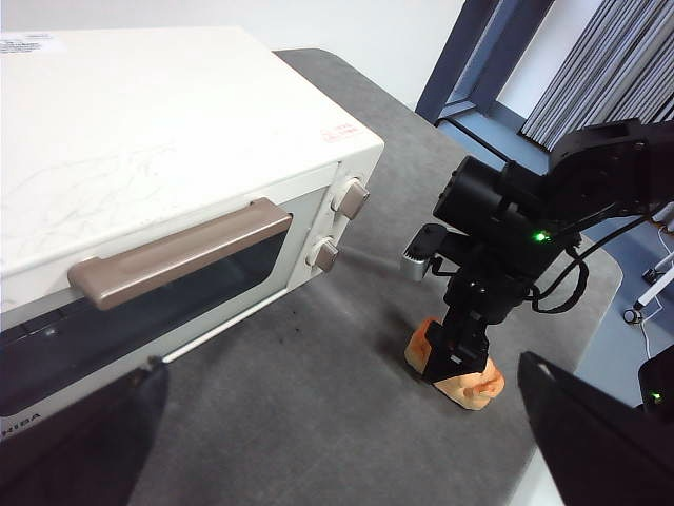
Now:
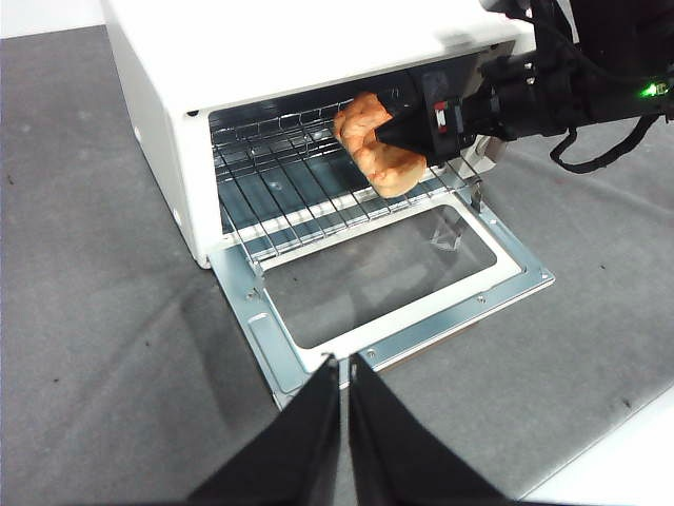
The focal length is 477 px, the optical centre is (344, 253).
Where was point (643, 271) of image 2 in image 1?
hidden
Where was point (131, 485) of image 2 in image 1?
out of view
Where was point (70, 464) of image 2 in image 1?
out of view
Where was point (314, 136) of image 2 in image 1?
hidden
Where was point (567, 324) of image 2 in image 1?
[416, 440]
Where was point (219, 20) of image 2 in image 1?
out of view
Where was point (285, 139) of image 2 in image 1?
hidden
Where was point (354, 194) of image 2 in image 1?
[168, 335]
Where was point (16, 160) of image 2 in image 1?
out of view
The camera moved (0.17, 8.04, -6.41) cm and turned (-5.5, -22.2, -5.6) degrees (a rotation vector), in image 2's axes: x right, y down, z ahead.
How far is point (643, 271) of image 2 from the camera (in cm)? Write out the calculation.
In image 1: hidden, so can't triangulate
Estimated depth: about 54.3 cm
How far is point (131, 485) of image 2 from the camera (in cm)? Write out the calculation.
In image 1: out of view, so can't triangulate
Estimated depth: about 34.8 cm
